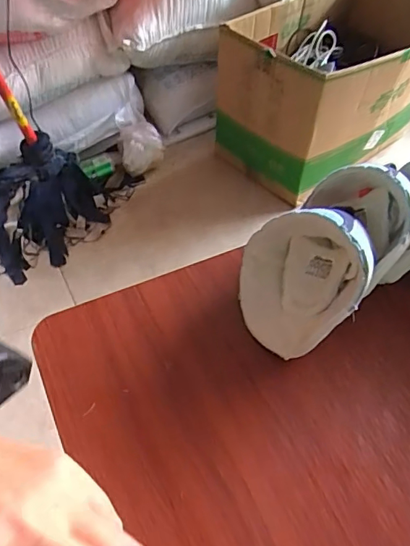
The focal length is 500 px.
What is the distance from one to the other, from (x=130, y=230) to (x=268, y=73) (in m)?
0.453

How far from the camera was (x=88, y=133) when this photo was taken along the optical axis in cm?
126.4

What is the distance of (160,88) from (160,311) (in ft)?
3.635

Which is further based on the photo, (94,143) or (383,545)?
(94,143)

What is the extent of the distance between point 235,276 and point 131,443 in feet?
0.495

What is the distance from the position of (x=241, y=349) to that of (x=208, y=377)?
0.109 ft

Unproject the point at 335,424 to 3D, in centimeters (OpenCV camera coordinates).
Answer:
(8.6, 10.0, 32.3)

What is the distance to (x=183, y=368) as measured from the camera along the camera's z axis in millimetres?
343

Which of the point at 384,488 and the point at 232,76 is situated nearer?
the point at 384,488

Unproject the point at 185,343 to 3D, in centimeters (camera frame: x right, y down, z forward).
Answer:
(-1.4, 5.1, 35.5)

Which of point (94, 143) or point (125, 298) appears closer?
point (125, 298)

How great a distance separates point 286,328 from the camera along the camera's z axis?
35.3cm

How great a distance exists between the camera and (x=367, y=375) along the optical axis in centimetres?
34.4

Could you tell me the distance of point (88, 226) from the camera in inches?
45.79

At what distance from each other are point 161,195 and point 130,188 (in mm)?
78

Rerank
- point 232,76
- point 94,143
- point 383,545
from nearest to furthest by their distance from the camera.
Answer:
point 383,545 < point 232,76 < point 94,143

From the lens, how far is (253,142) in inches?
48.96

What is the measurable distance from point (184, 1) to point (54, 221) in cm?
59.7

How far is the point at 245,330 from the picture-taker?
1.190 ft

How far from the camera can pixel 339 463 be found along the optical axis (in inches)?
12.09

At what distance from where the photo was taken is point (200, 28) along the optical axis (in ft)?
4.087

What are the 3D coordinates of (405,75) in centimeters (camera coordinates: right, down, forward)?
(42.3, -41.5, 109.3)

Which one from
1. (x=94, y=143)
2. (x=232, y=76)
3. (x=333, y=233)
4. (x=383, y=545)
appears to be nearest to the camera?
(x=383, y=545)
